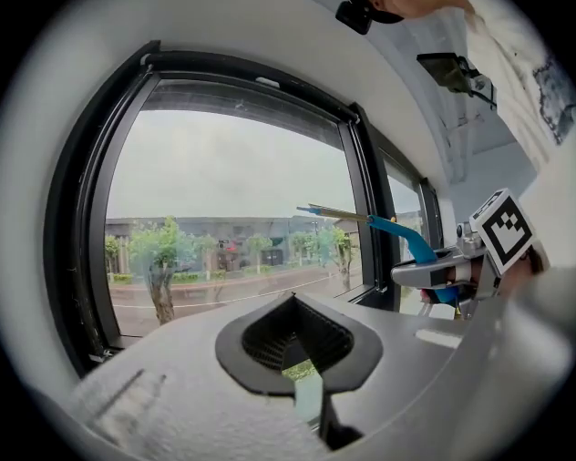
Input: How far off is pixel [281, 201] from whoever took this picture? Use a full sentence.
Output: Relative to the camera, pixel [281, 201] sits at a depth of 37.9cm.
Input: What's the distance from my viewpoint to pixel [198, 282]? Use a full sentence.
Output: Pixel [198, 282] appears at a camera distance of 26.6cm.
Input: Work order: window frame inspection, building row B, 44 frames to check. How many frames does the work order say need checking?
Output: The work order lists 44 frames to check.
Input: In this image, is the point near [408, 238] over 9cm away from the camera? True or false?
Output: true
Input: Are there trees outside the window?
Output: Yes, several.
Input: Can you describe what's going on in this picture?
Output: A fisheye view looks past a pale grey device toward a large black-framed window, with trees, a road and a low building outside under an overcast sky. On the right, a person in light clothing is by a hand-held gripper with blue fingers and a black-and-white marker. Thin sticks extend from the blue fingers in front of the window.
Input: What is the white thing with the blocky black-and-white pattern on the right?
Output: A cube-like visual marker
